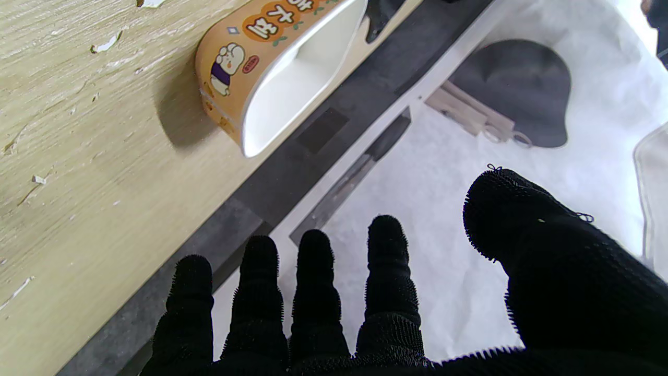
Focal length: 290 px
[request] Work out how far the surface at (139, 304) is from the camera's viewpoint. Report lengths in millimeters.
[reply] 400 millimetres
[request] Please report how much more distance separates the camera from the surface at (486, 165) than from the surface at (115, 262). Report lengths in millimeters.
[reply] 350 millimetres
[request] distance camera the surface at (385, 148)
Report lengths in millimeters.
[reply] 619 millimetres
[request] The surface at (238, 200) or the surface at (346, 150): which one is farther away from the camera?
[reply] the surface at (346, 150)
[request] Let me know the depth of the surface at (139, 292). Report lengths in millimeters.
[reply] 404 millimetres
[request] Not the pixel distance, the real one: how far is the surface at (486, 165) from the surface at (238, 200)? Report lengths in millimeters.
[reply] 543 millimetres
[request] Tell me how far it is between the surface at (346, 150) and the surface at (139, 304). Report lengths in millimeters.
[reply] 439 millimetres
